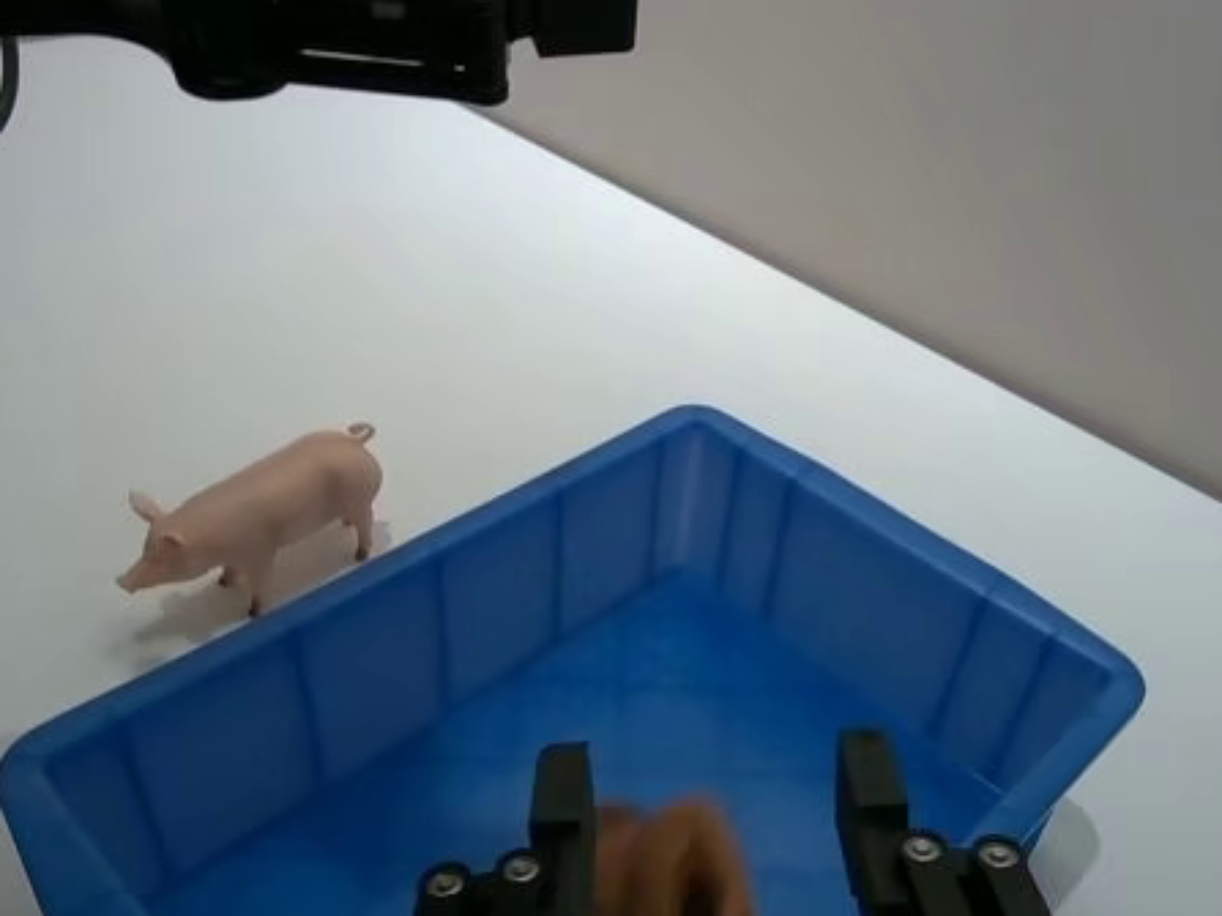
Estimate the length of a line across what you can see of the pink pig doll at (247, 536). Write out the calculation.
True size ≈ 8.9 cm
Edges: (118, 583), (378, 490)
Apparent size = √((378 - 118)² + (583 - 490)²) = 276 px
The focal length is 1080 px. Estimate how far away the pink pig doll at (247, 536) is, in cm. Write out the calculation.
Depth = focal length × true size / apparent size = 1080 × 8.9 / 276 = 34.8 cm
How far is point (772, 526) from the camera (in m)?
0.371
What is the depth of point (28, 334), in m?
0.501
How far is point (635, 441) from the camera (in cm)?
36.1
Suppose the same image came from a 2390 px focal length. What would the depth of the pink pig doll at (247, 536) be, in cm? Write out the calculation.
Depth = focal length × true size / apparent size = 2390 × 8.9 / 276 = 77.1 cm
